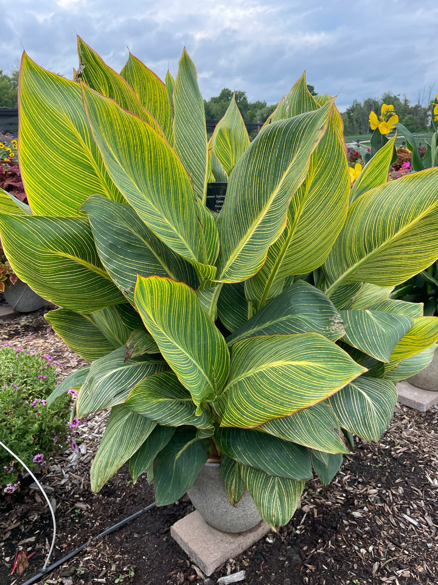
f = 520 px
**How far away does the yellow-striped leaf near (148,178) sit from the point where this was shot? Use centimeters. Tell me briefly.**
Depth: 112.8 centimeters.

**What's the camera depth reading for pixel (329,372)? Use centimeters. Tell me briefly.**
Around 110.8 centimeters.

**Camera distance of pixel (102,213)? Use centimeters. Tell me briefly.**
Its depth is about 115.5 centimeters.

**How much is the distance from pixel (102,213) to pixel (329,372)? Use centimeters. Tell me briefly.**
Approximately 60.8 centimeters.

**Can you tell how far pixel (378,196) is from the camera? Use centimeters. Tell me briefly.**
Somewhere near 130.5 centimeters.

